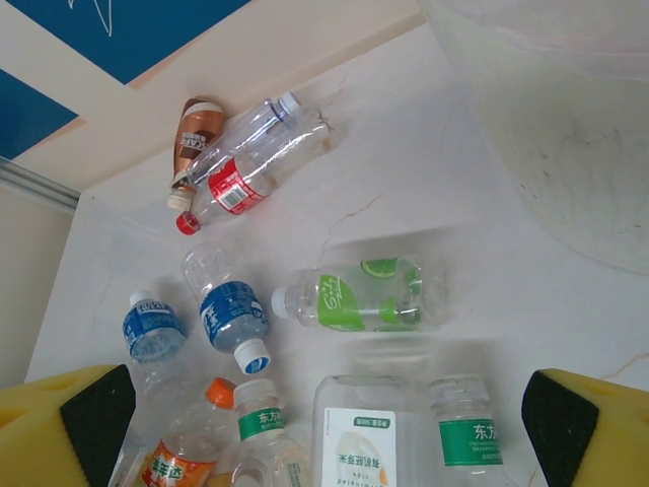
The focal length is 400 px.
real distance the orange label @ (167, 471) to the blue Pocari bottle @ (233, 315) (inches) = 6.0
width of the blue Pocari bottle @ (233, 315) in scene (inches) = 2.3
